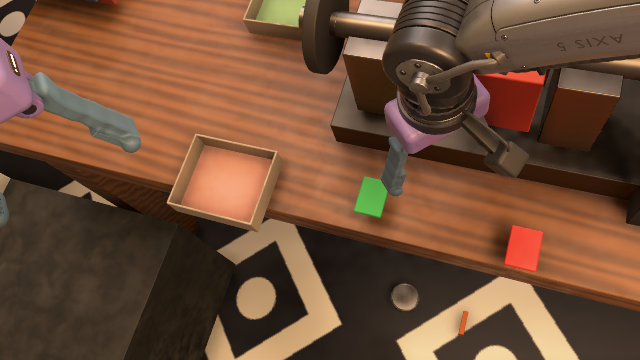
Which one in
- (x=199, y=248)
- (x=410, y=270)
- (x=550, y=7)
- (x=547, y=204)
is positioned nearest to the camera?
(x=550, y=7)

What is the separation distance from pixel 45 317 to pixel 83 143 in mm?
482

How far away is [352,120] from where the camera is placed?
747mm

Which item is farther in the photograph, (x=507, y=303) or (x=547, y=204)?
(x=507, y=303)

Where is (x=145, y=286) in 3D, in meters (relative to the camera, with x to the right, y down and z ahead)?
(-0.355, 0.217, 1.142)

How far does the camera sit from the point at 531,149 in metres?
0.684

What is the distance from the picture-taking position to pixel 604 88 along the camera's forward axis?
557mm

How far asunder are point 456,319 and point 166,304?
0.677 metres

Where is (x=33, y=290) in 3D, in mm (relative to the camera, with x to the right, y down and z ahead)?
(-608, 234, 1189)

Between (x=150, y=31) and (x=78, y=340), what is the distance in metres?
0.634

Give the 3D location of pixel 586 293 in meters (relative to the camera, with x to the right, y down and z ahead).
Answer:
(0.323, 0.137, 0.678)

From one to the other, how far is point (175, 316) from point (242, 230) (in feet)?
1.156

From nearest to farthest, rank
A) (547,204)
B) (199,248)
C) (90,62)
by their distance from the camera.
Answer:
1. (547,204)
2. (90,62)
3. (199,248)

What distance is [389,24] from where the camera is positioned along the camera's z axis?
0.618 metres

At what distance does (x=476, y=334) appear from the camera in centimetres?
132.7

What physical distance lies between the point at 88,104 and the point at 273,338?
1125 mm

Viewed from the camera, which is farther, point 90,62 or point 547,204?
point 90,62

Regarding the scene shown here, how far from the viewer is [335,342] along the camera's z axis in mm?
1385

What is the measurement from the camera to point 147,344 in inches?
45.95

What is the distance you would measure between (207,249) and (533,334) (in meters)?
0.789

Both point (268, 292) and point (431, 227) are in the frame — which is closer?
point (431, 227)

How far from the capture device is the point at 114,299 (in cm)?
114.5

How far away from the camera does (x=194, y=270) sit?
4.248 ft
